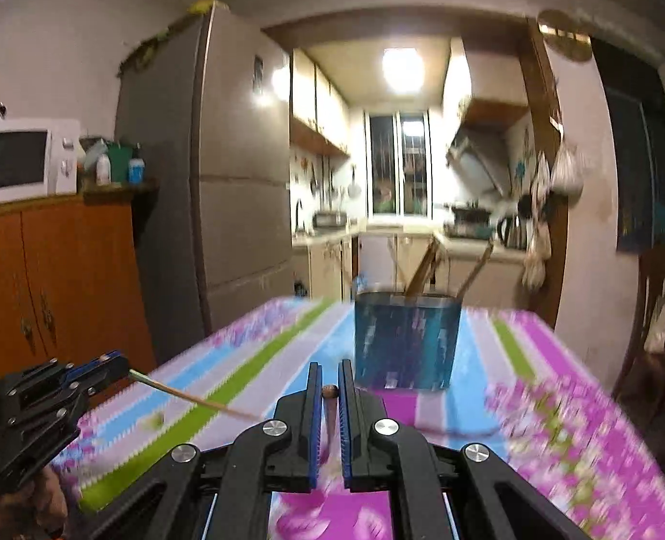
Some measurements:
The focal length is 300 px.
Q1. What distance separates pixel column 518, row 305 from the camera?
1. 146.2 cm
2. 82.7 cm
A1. 1

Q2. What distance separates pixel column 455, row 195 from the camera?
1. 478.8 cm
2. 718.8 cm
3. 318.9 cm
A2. 3

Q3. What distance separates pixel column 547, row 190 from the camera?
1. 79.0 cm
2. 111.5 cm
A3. 2

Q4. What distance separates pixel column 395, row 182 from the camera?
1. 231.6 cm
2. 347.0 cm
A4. 2

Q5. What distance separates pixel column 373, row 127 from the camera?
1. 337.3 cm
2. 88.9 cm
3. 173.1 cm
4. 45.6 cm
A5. 1

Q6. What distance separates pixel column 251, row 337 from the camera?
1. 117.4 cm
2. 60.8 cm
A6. 2

